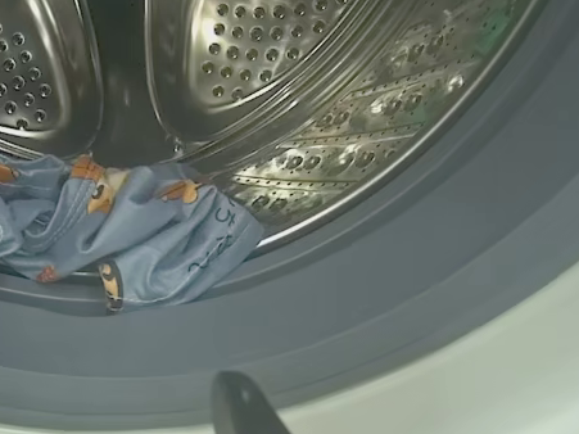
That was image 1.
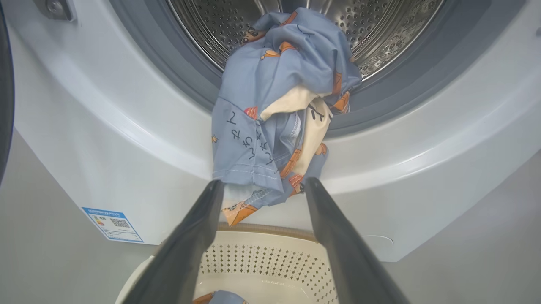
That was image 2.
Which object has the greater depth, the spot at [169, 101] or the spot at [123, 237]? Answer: spot at [123, 237]
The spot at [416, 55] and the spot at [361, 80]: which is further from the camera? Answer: spot at [361, 80]
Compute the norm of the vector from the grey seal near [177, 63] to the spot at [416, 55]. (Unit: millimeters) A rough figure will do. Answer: 217
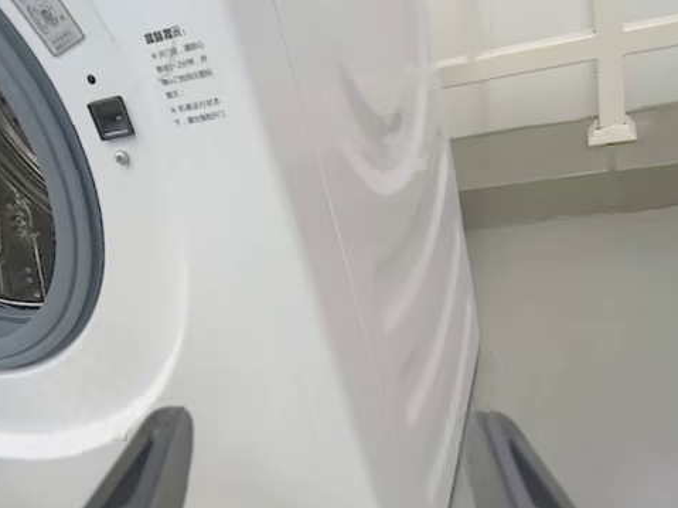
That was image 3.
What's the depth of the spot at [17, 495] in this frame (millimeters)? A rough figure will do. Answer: 567
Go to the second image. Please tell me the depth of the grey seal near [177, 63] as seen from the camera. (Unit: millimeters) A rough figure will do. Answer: 187
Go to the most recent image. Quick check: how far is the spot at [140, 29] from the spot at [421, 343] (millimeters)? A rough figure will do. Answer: 339
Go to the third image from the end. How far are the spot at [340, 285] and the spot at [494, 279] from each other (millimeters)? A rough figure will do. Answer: 43
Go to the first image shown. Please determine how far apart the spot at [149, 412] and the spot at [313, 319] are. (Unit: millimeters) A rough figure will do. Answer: 61
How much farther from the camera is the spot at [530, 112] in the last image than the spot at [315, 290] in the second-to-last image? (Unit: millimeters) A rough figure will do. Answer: 824
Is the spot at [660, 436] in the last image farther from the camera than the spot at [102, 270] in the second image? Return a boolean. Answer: True
